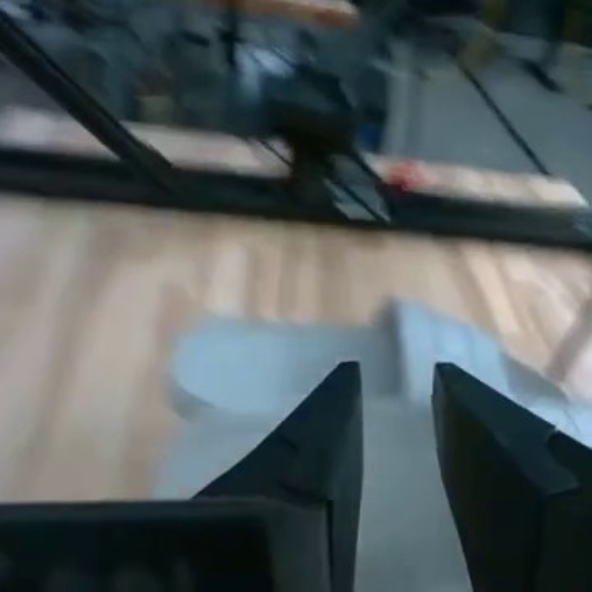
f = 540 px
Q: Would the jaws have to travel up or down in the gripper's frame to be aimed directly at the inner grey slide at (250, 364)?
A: down
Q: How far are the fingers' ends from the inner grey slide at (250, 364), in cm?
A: 22.8
